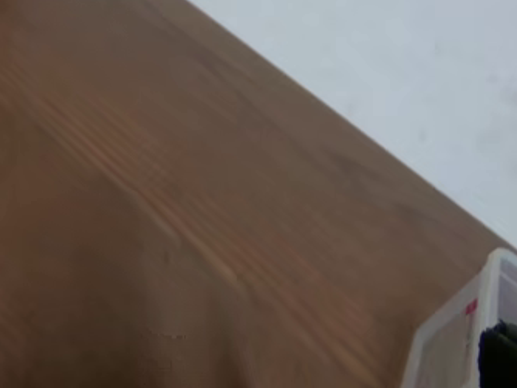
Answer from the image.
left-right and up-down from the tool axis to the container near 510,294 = right 19.6 cm and down 16.6 cm
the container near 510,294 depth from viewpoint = 36.2 cm
